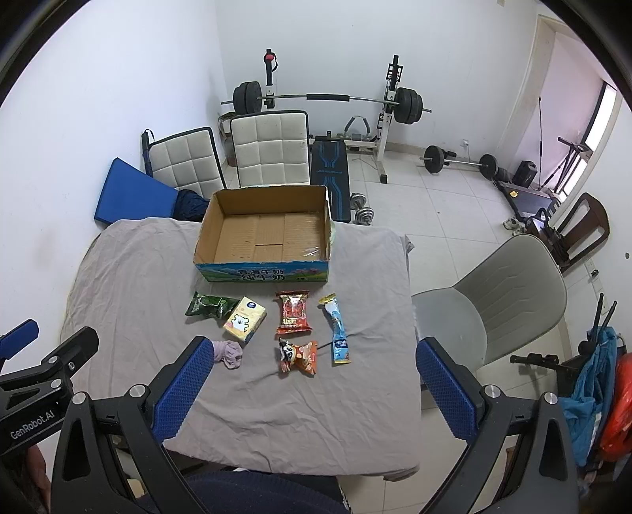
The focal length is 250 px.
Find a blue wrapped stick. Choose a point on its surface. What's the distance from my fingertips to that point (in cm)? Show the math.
Where the fingertips would meet: at (317, 334), depth ≈ 12.9 cm
Blue wrapped stick: at (335, 328), depth ≈ 55.3 cm
Forward = object depth - fingertip depth = 55.3 - 12.9 = 42.4 cm
Right of the fingertips ≈ 4.6 cm
Down from the fingertips ≈ 10.6 cm
Total distance = √(forward² + right² + down²) = √(42.4² + 4.6² + 10.6²) = 43.9 cm
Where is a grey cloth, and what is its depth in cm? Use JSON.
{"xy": [130, 269], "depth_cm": 62.5}
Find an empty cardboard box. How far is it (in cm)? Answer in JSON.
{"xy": [264, 229], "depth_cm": 71.1}
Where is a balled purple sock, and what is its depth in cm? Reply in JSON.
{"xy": [230, 354], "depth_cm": 49.1}
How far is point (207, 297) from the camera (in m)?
0.56
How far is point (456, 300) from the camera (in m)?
0.91
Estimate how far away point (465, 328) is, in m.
0.84
